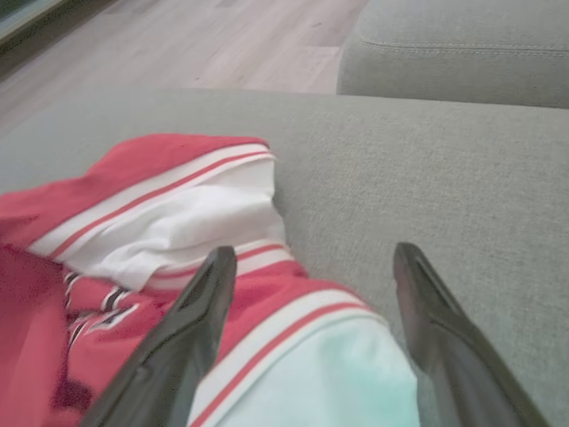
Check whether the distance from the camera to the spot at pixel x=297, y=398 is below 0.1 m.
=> no
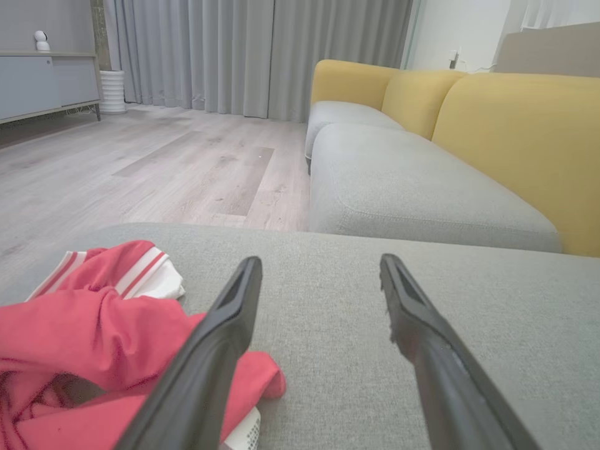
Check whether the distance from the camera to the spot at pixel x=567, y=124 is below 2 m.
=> yes
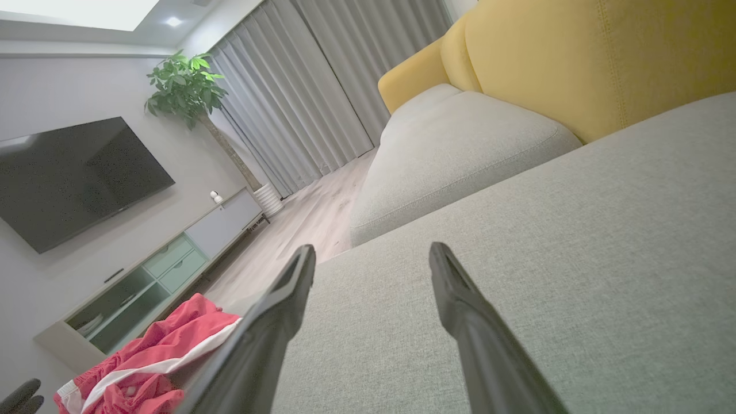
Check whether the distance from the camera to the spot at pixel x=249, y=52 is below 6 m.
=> yes
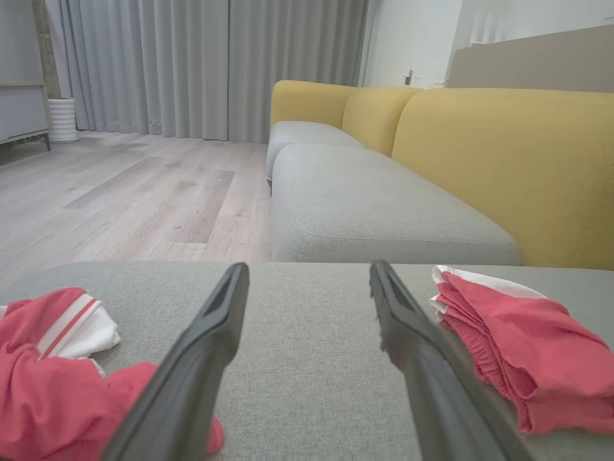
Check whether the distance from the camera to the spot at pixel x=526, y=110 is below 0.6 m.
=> no
